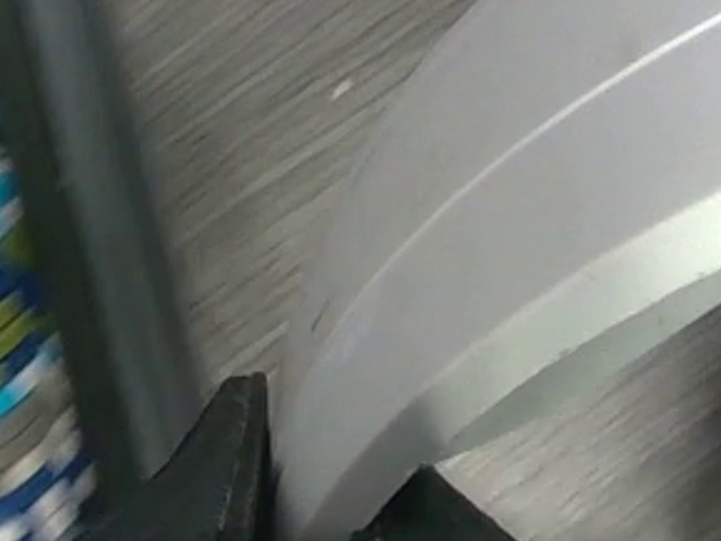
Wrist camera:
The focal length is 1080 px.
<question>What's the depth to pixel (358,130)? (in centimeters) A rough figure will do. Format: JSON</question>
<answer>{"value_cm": 22}</answer>
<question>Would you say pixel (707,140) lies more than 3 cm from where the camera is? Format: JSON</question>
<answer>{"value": true}</answer>
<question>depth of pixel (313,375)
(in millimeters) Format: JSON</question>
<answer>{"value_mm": 100}</answer>
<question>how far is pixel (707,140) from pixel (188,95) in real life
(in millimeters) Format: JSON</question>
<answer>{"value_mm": 152}</answer>
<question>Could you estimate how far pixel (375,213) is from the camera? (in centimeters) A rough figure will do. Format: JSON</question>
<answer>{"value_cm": 10}</answer>
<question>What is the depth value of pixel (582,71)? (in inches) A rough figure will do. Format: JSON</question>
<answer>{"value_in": 3}</answer>
